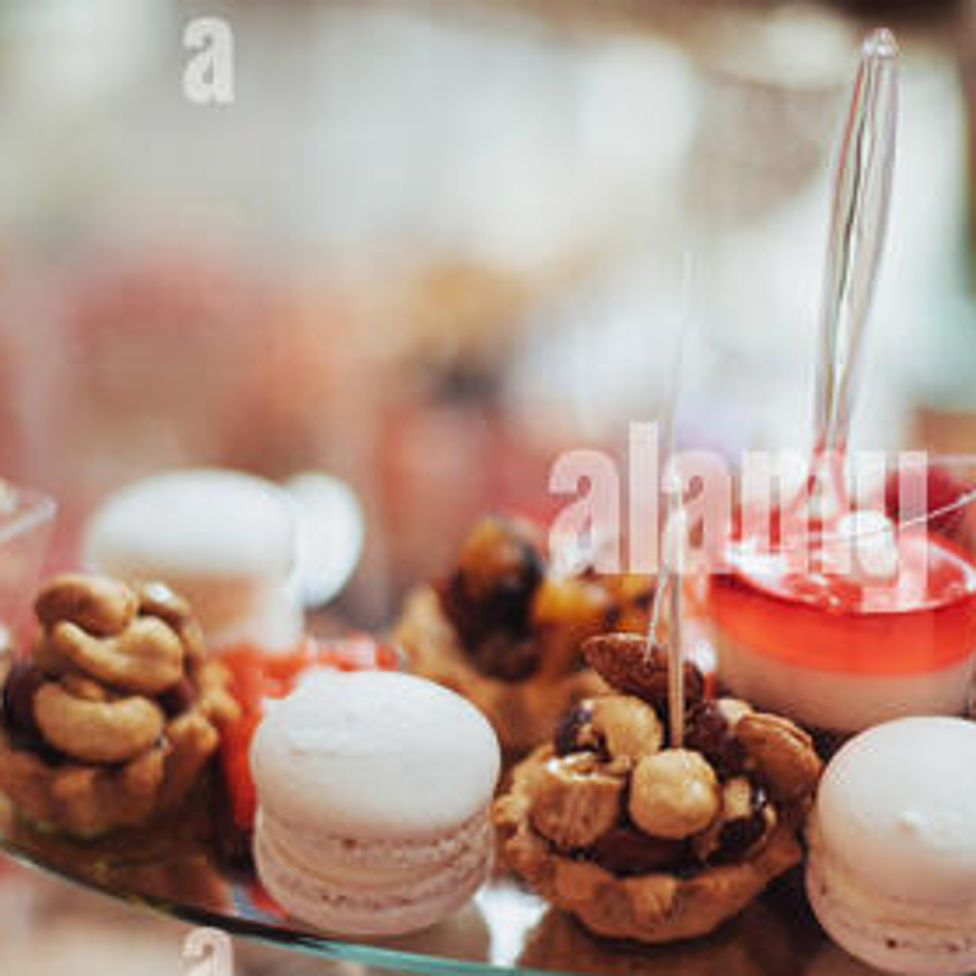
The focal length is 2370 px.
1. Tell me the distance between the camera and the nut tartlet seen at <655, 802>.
About 357 millimeters.
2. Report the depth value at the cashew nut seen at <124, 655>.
About 385 millimeters.
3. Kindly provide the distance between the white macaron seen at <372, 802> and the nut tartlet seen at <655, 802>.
About 45 millimeters.
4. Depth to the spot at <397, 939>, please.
About 376 millimeters.
